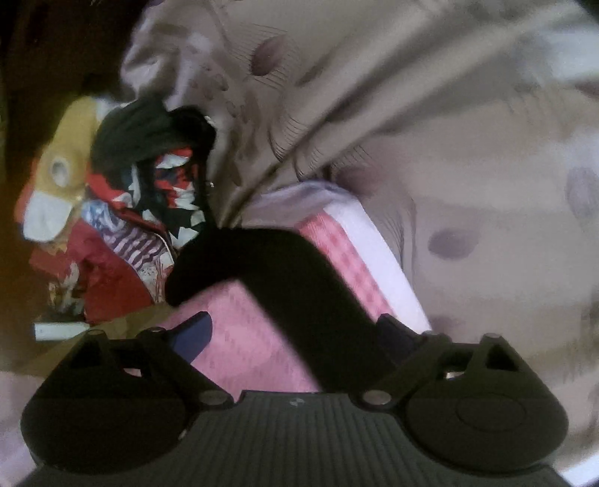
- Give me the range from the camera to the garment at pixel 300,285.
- approximately 21.4 cm
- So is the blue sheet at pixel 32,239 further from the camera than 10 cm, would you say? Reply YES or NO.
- No blue sheet in view, so I can't say.
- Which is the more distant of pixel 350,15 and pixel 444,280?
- pixel 444,280
